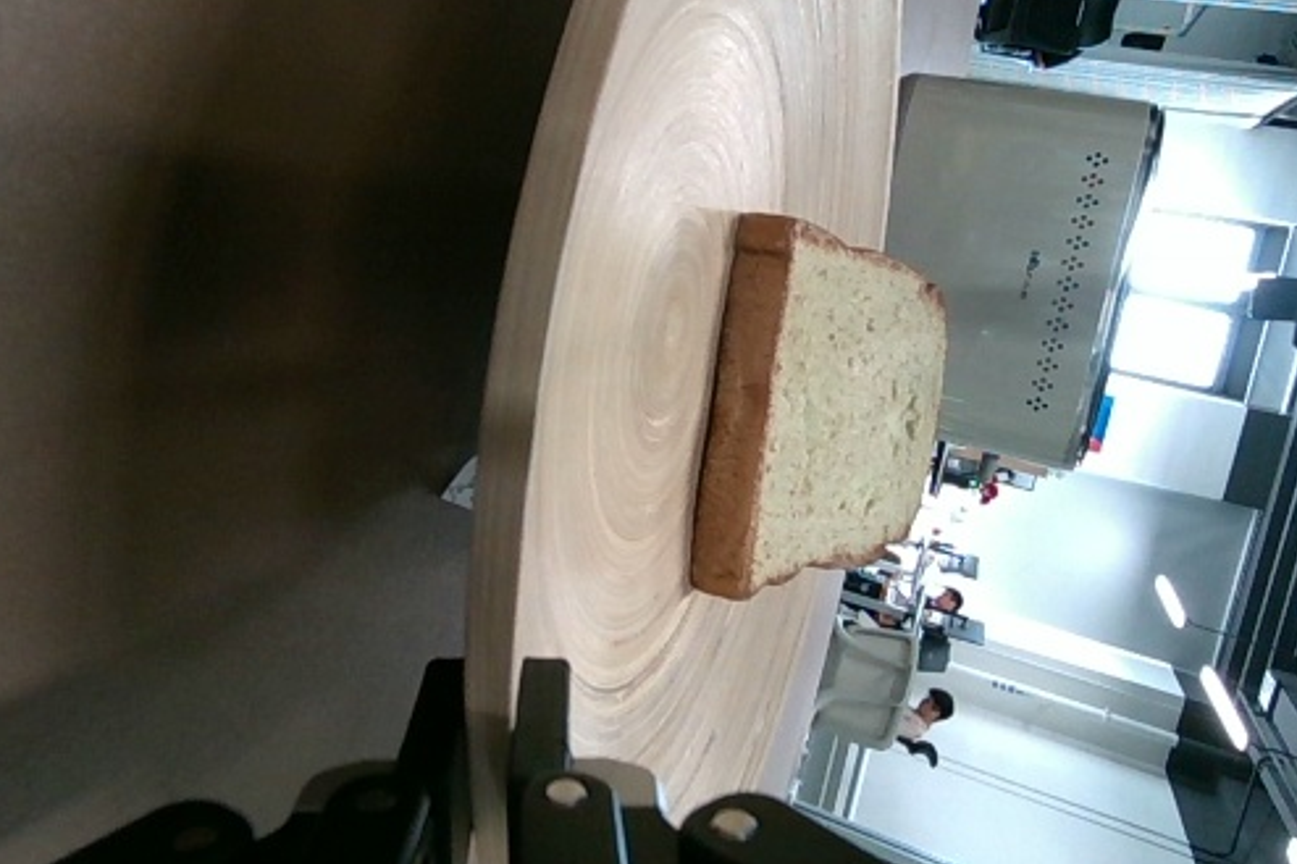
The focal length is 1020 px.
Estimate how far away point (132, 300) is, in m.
0.141
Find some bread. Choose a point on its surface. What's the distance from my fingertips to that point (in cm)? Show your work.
Where the fingertips would meet: at (498, 719), depth ≈ 16.4 cm
Bread: at (815, 403), depth ≈ 27.9 cm
Forward = object depth − fingertip depth = 27.9 − 16.4 = 11.5 cm
Right of the fingertips ≈ 8.0 cm
Down from the fingertips ≈ -4.3 cm
Total distance = √(forward² + right² + down²) = √(11.5² + 8.0² + (-4.3)²) = 14.7 cm
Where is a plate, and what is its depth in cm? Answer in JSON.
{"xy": [689, 219], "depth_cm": 24.1}
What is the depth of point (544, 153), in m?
0.133
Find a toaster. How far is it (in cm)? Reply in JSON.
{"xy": [1017, 298], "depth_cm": 65.4}
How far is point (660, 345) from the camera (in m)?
0.238
